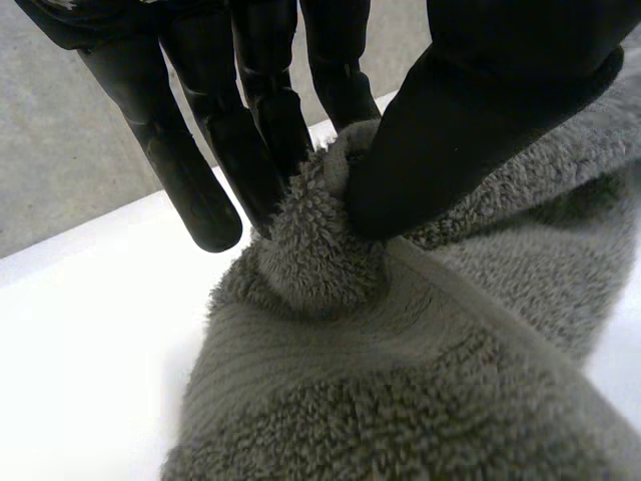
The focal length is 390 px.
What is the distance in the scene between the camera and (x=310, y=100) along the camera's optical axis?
73.8 cm

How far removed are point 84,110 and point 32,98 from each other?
0.059m

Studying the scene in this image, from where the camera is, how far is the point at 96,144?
561 millimetres

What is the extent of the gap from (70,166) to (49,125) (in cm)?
5.8

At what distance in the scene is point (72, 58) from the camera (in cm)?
52.3

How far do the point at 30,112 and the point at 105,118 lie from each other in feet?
0.286

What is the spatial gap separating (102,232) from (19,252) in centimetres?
13.7

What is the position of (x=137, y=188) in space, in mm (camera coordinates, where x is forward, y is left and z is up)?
(604, 283, 85)

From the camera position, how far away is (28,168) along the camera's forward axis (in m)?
0.523

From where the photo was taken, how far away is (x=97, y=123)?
0.555m

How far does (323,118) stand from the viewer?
76.0 centimetres

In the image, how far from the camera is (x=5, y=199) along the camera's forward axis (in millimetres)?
517

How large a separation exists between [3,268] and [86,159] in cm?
17.8

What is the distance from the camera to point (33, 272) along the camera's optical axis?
0.443 m

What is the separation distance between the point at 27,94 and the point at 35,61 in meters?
0.043

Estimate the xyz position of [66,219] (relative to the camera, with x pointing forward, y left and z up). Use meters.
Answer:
(0.559, 0.366, 0.034)

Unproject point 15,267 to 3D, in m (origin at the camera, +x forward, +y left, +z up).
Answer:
(0.477, 0.375, -0.028)

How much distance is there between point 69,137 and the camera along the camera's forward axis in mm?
541
